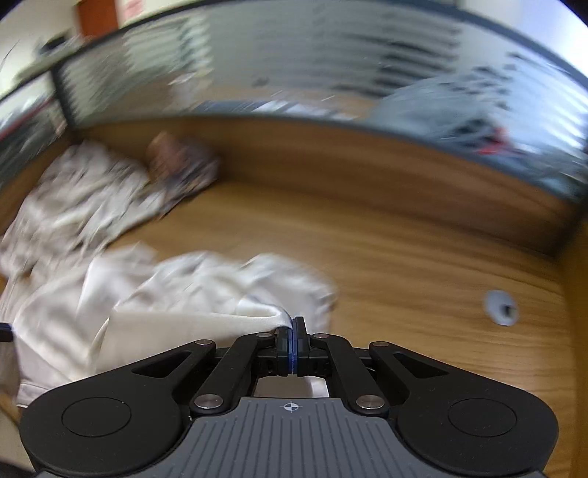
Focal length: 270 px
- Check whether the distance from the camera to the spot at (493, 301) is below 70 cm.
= yes
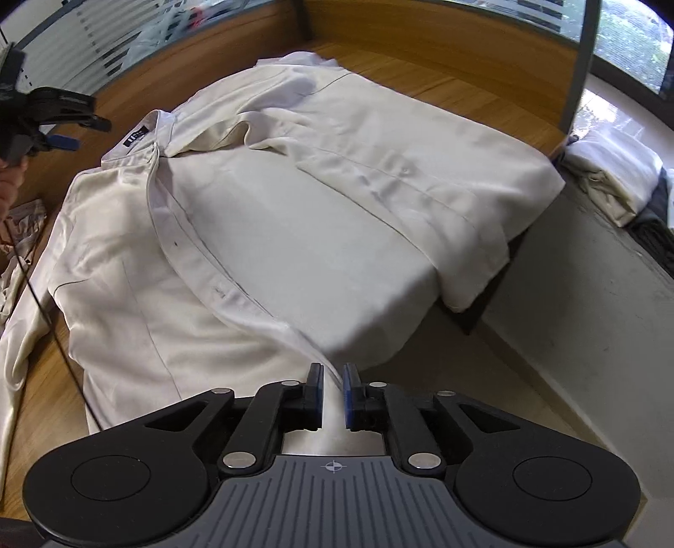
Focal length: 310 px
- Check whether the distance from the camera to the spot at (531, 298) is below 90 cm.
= yes
